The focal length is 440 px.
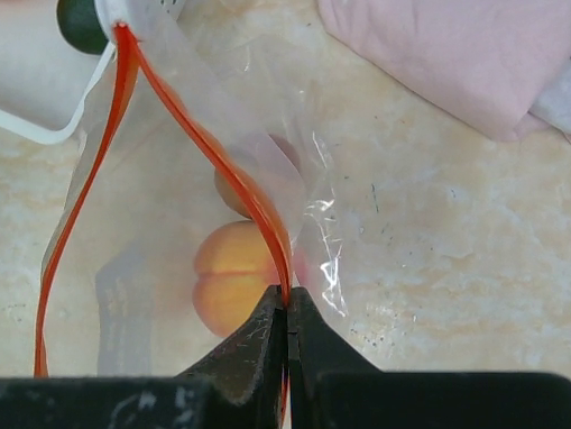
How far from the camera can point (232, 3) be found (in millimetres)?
383

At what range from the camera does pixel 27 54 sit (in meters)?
0.377

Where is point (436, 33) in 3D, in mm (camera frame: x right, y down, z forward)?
(112, -133, 324)

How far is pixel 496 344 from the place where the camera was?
0.353m

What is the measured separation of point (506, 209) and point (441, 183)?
0.059 meters

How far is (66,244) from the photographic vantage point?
36.6 centimetres

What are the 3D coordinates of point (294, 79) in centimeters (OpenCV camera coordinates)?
(0.8, -11.4, 37.6)

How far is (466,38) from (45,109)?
0.337 m

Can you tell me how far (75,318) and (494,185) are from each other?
36.4 centimetres

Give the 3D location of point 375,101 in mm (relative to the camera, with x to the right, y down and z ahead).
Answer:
(76, -95, 373)

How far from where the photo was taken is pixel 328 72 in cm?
37.6

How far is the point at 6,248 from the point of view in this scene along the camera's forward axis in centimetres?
36.6

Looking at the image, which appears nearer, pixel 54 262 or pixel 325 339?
pixel 325 339

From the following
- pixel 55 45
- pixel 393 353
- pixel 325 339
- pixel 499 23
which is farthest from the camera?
pixel 55 45

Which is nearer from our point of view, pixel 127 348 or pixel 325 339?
pixel 325 339

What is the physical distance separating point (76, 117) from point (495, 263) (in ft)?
1.095

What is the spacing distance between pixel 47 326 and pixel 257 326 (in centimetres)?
32.4

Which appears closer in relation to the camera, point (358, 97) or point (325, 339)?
point (325, 339)

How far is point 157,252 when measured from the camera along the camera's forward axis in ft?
1.194

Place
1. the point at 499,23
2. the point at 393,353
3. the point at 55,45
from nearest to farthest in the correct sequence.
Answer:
the point at 499,23 → the point at 393,353 → the point at 55,45

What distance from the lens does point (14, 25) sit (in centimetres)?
37.9

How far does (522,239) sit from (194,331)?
0.283 m

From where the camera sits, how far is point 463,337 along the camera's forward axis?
0.354 meters
